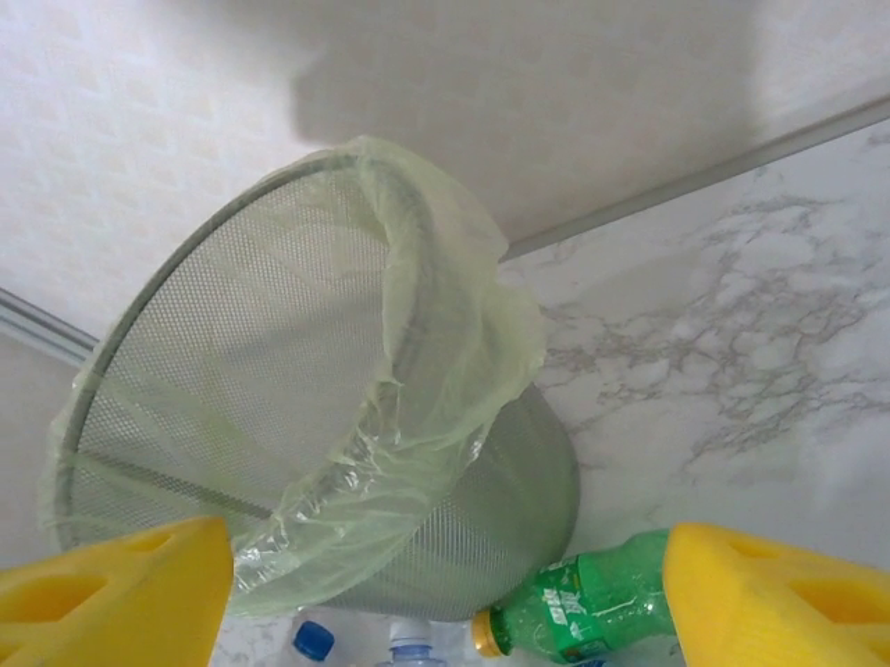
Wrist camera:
With the camera held level facing south, which way from centre lies the green bottle at 594,603, west or east?
(a) west
(b) east
Answer: a
From the camera's point of view, which way should the gripper move to get away from the green bottle at 594,603, left or right?
(a) left
(b) right
Answer: a
